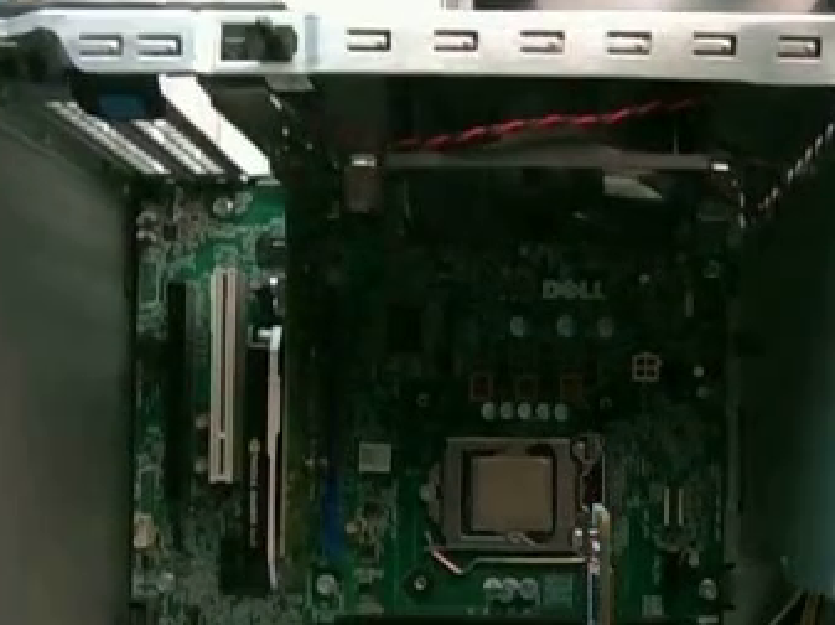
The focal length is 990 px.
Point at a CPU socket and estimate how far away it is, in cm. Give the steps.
Position in the image: (511, 492)
Endpoints: (441, 494), (577, 498)
Span in pixels = sqrt((577 - 441)^2 + (498 - 494)^2) = 136 px
Physical span ≈ 5.5 cm
Distance = focal length * physical span / span in pixels = 990 * 5.5 / 136 = 40.0 cm
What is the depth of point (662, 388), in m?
0.402
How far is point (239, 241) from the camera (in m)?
0.402
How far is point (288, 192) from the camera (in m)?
0.340
